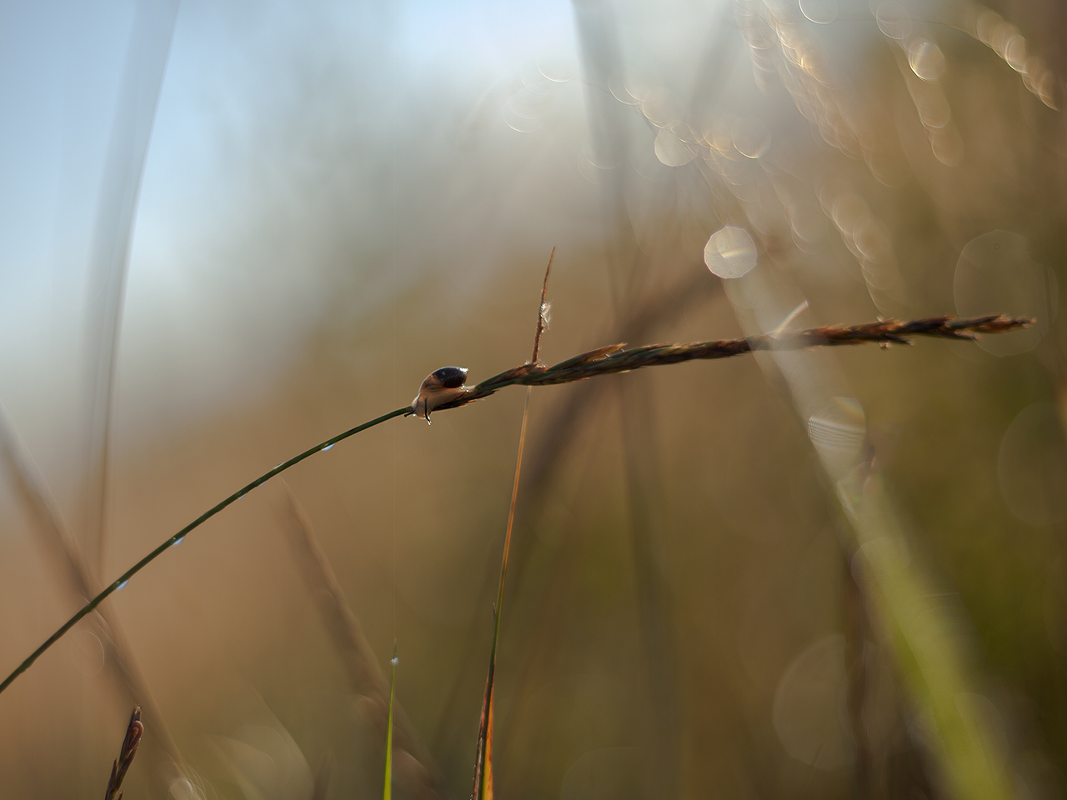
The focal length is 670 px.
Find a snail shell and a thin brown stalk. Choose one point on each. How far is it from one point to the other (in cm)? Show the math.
Snail shell: pixel (438, 391), depth ≈ 7.7 cm
Thin brown stalk: pixel (736, 347), depth ≈ 6.7 cm
Offset across the image ≈ 3.2 cm
Depth offset = 7.7 - 6.7 = 1.0 cm
Distance = √(offset across the image² + depth offset²) = √(3.2² + 1.0²) = 3.4 cm
